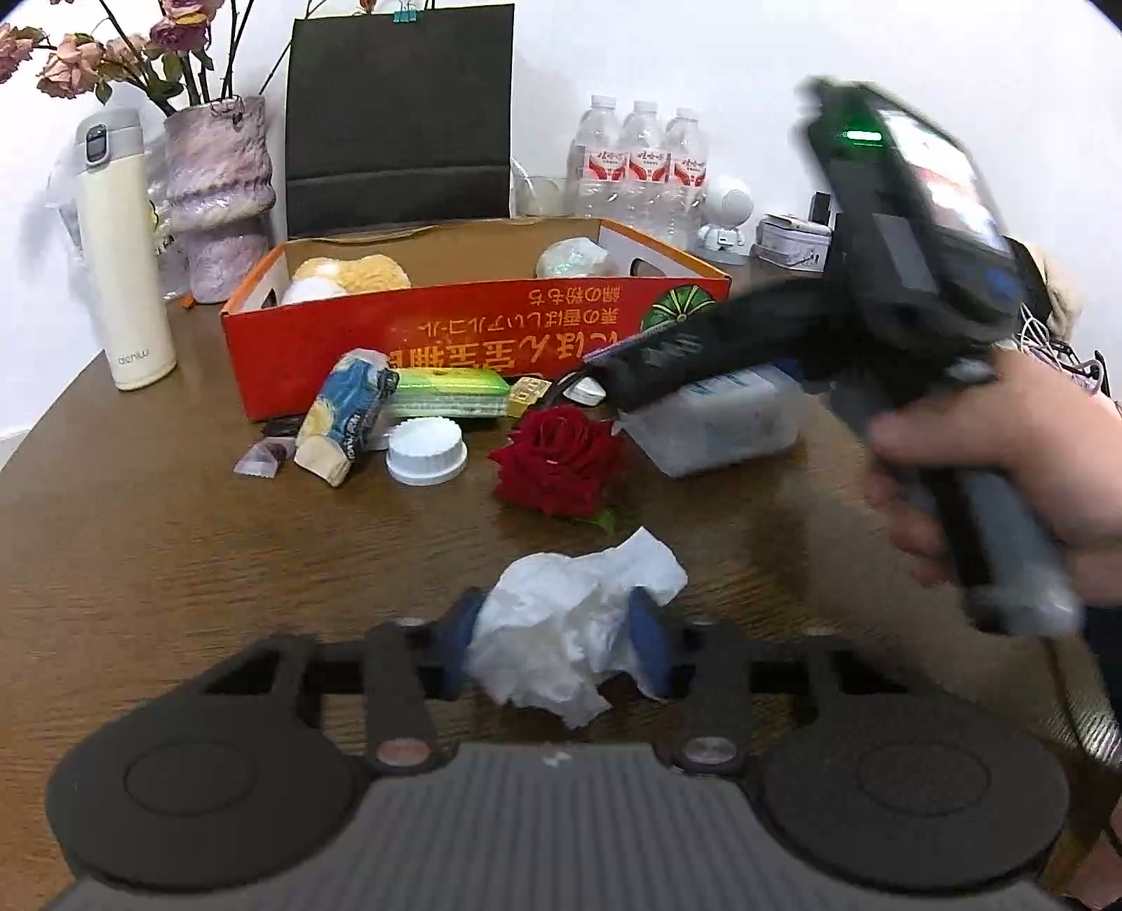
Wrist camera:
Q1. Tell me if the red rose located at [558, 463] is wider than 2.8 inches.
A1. No.

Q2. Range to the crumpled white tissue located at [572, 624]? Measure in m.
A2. Approximately 0.132 metres.

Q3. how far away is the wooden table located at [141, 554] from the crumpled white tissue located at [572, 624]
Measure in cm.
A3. 21.1 centimetres

